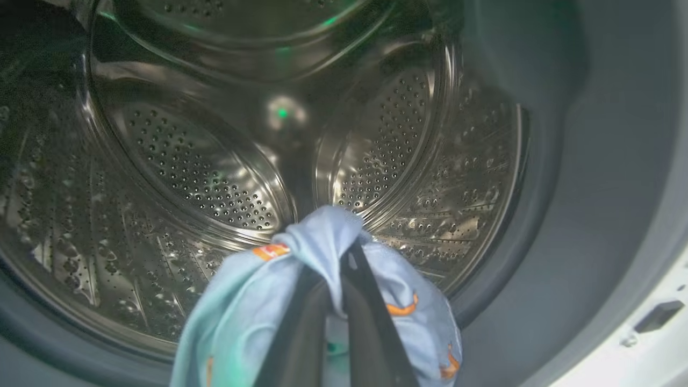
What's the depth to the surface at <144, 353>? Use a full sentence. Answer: From where the picture was taken, the surface at <144, 353> is about 18.6 centimeters away.
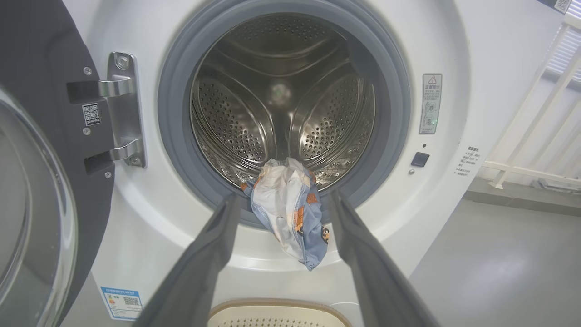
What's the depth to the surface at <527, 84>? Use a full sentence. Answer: From where the picture was taken, the surface at <527, 84> is about 25.9 centimeters away.
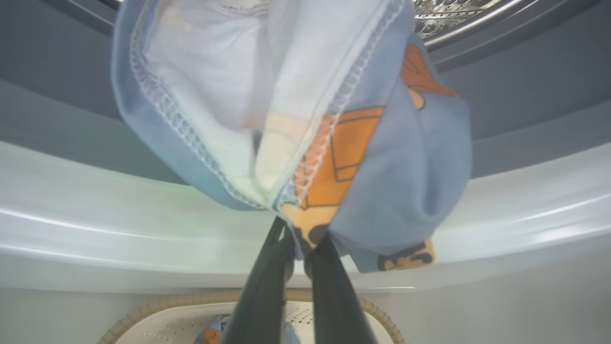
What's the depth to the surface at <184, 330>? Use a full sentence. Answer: From where the picture was taken, the surface at <184, 330> is about 22.9 centimeters away.
